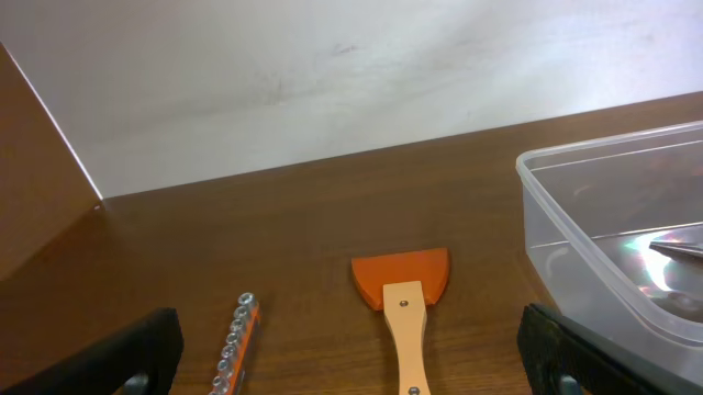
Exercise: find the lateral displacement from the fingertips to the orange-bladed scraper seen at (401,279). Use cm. 4.5 cm to the right
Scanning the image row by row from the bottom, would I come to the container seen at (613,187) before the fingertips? no
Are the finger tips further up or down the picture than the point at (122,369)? up
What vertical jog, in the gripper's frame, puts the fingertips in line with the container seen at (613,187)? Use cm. 5.3 cm down
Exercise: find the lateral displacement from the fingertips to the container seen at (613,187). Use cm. 22.4 cm to the right
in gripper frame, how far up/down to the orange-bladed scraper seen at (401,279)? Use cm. 14.0 cm down
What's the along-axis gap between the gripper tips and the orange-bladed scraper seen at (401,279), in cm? 19.3 cm
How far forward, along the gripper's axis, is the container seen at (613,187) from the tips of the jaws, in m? 0.207 m
